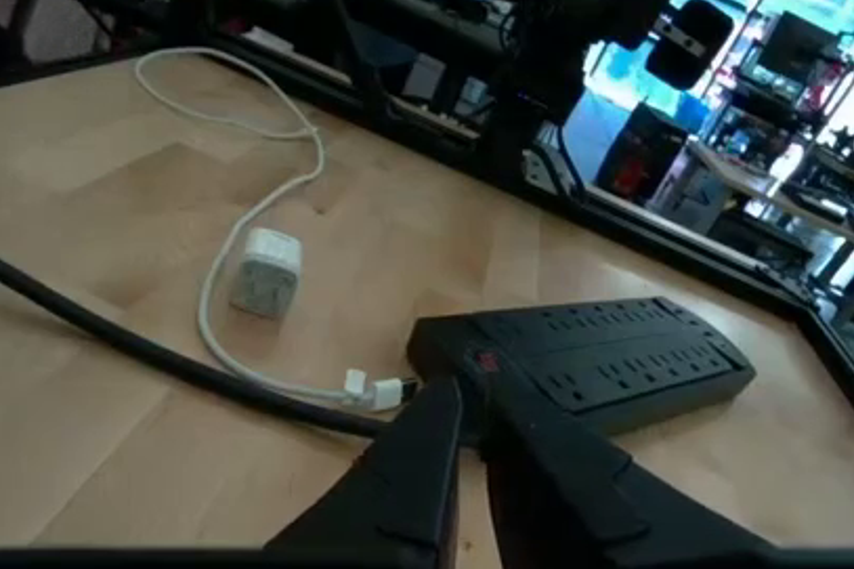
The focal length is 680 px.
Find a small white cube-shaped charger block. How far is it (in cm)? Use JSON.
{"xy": [273, 250], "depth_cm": 36.0}
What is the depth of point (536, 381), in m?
0.359
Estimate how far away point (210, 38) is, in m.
0.717
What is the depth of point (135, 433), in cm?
26.7
